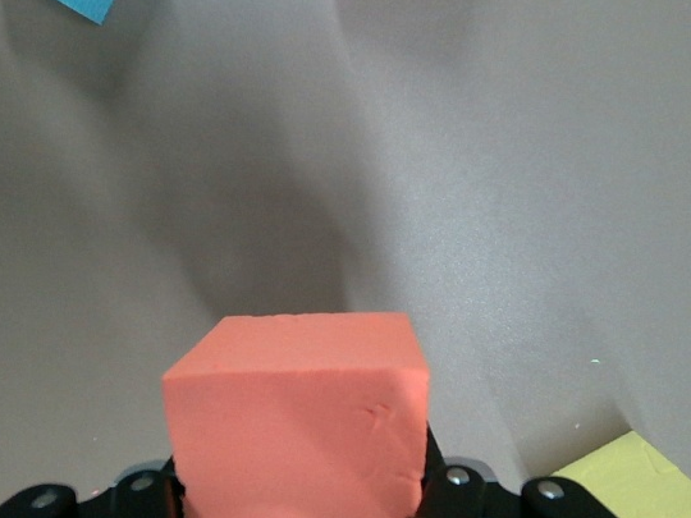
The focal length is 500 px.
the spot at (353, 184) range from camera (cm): 24.6
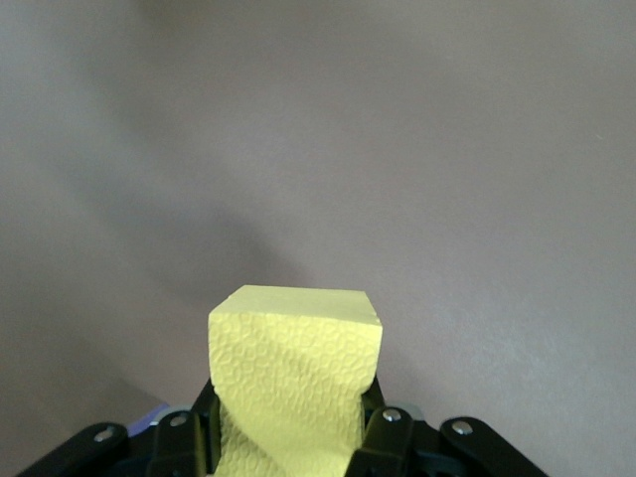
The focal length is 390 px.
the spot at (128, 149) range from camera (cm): 33.4
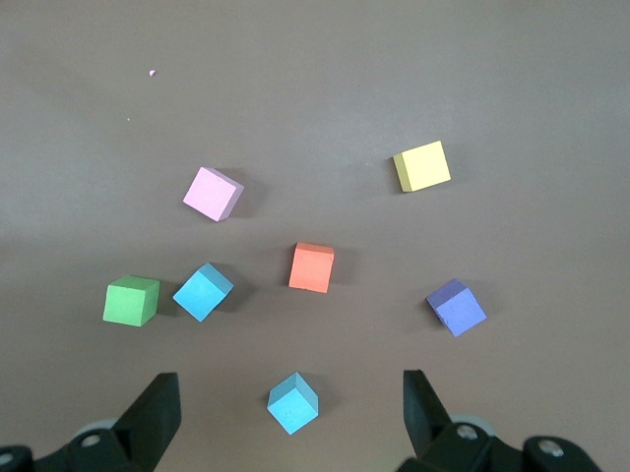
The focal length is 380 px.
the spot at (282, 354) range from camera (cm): 66.3
